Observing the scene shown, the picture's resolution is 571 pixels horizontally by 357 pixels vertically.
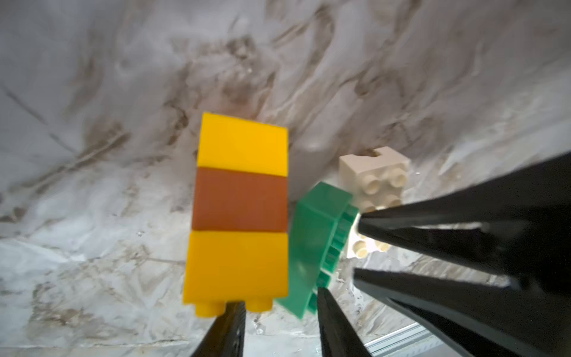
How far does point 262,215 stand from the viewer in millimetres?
69

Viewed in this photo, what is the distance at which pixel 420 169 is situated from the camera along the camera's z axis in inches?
5.46

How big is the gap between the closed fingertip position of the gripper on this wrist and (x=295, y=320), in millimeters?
132

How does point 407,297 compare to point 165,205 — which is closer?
point 407,297

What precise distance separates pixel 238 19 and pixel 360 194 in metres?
0.09

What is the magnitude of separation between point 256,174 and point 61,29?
82 mm

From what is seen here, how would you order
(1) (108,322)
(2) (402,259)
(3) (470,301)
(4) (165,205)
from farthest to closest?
(2) (402,259), (1) (108,322), (4) (165,205), (3) (470,301)

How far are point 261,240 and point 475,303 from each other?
0.07 m

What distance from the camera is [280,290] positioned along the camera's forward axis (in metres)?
0.07

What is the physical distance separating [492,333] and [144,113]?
0.469 ft

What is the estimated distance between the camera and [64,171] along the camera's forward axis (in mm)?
90

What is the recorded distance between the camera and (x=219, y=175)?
0.07 metres

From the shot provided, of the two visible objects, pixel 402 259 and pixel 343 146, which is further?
pixel 402 259

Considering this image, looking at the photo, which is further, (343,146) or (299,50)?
(343,146)

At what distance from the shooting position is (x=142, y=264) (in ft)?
0.41

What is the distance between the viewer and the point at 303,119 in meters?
0.10

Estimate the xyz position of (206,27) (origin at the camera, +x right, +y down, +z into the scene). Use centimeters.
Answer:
(-2.9, -5.7, 7.7)

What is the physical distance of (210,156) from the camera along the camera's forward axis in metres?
0.07

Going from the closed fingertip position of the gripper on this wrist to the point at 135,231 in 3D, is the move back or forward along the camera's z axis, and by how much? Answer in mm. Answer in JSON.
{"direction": "forward", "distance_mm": 18}

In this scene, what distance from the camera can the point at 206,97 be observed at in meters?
0.09

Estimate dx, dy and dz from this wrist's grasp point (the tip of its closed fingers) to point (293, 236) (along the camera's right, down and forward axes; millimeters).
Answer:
(6, -26, 6)

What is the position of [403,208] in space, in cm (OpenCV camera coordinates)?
(5.7, 1.0, 9.3)

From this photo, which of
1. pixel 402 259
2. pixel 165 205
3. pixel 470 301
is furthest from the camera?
pixel 402 259

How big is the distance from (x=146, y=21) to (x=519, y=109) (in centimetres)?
21.3

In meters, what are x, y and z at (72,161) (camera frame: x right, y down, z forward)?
(-0.093, -0.010, 0.089)

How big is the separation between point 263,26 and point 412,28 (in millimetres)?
70

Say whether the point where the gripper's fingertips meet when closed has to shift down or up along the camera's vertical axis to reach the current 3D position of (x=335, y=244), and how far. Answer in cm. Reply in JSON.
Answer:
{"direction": "up", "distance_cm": 2.3}
